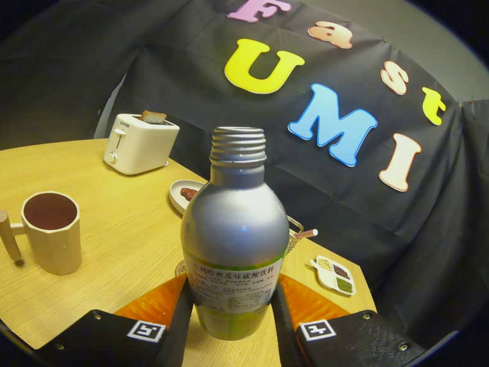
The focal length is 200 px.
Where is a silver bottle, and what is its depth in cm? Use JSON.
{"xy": [234, 225], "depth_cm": 8.7}
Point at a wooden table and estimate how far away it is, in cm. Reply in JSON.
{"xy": [118, 243], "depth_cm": 29.5}
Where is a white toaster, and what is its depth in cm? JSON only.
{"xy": [139, 142], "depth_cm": 46.7}
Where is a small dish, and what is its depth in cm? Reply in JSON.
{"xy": [181, 191], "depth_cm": 53.6}
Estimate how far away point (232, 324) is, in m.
0.12
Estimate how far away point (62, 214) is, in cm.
21.2
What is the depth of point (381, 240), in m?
0.68
